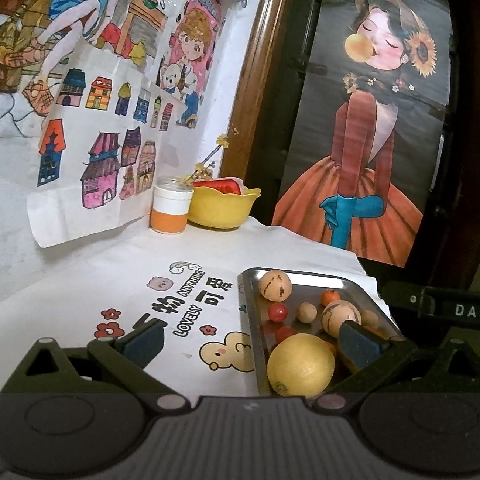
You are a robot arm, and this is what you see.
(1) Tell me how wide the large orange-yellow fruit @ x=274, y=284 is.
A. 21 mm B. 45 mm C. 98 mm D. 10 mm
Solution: B
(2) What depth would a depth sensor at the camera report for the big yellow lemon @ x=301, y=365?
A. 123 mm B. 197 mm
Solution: B
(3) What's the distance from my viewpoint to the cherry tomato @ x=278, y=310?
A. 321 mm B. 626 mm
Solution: A
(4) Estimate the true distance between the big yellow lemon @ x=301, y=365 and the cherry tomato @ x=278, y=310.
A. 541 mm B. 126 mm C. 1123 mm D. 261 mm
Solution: B
